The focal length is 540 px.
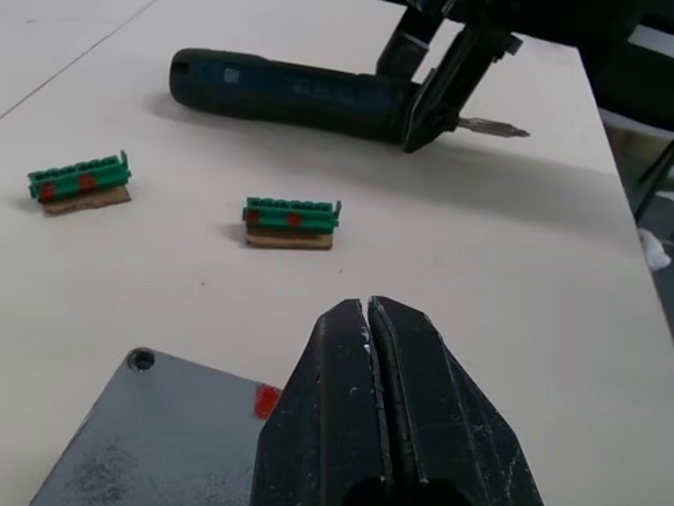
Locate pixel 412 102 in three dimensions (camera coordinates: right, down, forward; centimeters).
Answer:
(4.7, -9.4, 33.9)

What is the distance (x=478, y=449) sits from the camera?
6.2cm

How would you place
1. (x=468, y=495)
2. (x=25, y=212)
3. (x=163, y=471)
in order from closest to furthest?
(x=468, y=495)
(x=163, y=471)
(x=25, y=212)

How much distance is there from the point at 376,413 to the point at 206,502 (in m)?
0.08

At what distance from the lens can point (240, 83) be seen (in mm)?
344

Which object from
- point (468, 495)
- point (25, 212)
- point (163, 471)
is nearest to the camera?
point (468, 495)

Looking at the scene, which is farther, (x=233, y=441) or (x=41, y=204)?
(x=41, y=204)

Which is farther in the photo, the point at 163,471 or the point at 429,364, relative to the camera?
the point at 163,471

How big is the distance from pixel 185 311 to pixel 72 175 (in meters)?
0.09

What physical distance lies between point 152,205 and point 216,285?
2.59 inches

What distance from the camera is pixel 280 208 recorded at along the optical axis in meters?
0.26

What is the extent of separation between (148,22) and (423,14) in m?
0.25

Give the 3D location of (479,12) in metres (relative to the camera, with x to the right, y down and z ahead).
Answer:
(0.076, -0.129, 0.293)

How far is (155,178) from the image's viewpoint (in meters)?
0.30

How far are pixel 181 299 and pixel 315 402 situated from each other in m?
0.19

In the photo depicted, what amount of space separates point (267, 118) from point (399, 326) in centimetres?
30.0

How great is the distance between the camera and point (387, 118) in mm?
346

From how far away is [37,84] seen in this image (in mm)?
346

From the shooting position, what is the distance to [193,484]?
126 millimetres

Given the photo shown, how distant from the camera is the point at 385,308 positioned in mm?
83

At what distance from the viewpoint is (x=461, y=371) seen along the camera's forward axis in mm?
72

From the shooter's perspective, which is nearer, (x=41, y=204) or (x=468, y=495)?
(x=468, y=495)

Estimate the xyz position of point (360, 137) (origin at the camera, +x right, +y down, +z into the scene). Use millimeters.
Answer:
(15, -77, 360)
